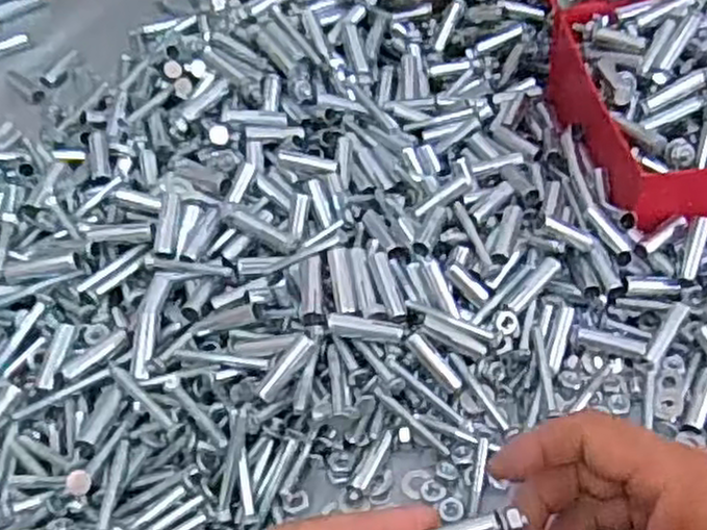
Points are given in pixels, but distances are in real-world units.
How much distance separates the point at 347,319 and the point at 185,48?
0.29 m

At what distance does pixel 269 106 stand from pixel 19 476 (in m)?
0.29

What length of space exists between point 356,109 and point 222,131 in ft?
0.32

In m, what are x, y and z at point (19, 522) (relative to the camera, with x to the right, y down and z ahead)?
(-0.154, 0.123, 0.387)

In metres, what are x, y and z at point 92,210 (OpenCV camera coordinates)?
(-0.157, -0.031, 0.525)

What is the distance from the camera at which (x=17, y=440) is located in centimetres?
42.7

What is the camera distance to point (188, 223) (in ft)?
1.64

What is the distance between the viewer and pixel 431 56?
61.7 centimetres

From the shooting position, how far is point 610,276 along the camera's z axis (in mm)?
433

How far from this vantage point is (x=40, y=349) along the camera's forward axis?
463mm

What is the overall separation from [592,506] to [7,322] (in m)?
0.35

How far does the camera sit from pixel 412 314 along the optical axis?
0.43 m

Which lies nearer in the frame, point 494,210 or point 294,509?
point 294,509

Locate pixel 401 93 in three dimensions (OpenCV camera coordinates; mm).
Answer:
(41, -126, 597)

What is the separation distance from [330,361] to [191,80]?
274 mm

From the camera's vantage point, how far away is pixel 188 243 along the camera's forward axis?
1.605 feet

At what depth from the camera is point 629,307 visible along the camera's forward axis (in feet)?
1.42

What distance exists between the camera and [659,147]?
0.45 m

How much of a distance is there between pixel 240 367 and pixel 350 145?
0.628 feet
